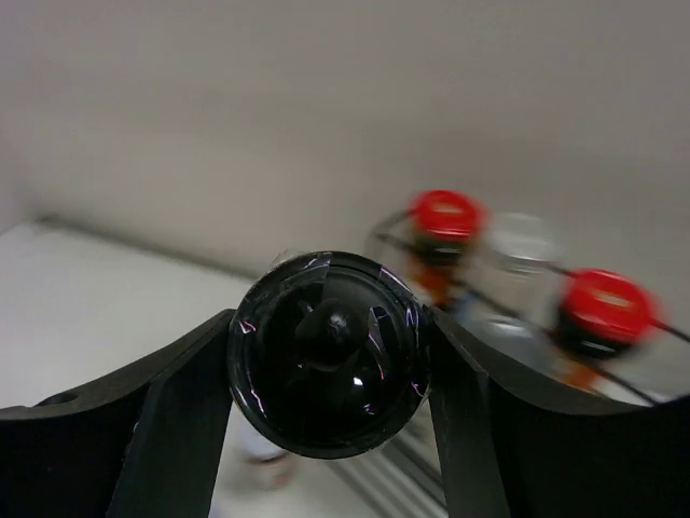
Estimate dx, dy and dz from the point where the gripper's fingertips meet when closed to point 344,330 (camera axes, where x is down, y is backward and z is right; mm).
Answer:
(-1, 36, 4)

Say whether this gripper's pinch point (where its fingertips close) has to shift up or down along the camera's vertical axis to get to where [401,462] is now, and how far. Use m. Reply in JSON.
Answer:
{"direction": "down", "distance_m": 0.208}

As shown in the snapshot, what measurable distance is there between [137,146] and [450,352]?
2.045ft

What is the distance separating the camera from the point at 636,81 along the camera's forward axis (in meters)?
0.38

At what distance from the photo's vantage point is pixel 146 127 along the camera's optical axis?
0.58 m

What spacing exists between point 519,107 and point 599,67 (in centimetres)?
7.4

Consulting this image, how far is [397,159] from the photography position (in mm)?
497

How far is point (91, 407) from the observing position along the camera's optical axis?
0.07 metres

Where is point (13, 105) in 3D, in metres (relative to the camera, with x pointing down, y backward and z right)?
(-0.233, -0.627, -0.497)

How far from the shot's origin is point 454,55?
409 millimetres

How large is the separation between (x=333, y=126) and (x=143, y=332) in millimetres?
384

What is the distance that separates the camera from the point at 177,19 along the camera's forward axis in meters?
0.47

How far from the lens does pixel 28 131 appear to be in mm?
654

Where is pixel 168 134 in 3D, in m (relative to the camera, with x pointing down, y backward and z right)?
(-0.173, -0.574, -0.242)

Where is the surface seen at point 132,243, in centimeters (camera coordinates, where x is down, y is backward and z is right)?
(-3.2, -72.8, -36.9)

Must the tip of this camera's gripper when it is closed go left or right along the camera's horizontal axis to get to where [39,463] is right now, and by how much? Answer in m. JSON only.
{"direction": "left", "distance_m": 0.034}

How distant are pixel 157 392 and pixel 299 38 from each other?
1.453 feet

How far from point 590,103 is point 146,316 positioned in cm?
60.9

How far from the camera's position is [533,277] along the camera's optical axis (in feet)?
1.05

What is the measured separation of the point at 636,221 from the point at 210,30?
511 mm

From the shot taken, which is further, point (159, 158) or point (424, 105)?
point (159, 158)

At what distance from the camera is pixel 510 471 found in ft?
0.22

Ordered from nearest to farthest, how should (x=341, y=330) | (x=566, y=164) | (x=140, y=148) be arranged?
(x=341, y=330), (x=566, y=164), (x=140, y=148)

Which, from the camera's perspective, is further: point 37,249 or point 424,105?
point 37,249

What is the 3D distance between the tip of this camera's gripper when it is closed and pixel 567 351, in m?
0.24

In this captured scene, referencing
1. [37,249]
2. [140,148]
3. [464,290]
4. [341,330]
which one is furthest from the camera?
[37,249]

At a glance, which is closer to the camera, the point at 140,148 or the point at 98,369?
the point at 98,369
